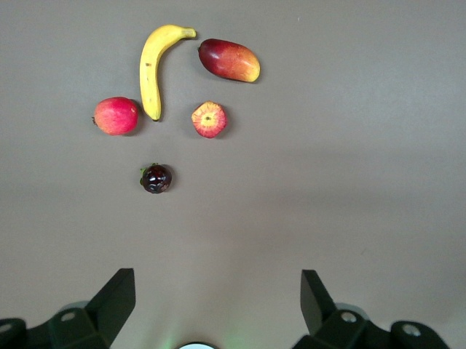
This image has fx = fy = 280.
Up or down in image to aim the fingers at the smooth red fruit at (228, 59): up
gripper approach offset of the smooth red fruit at (228, 59): 37.4 cm
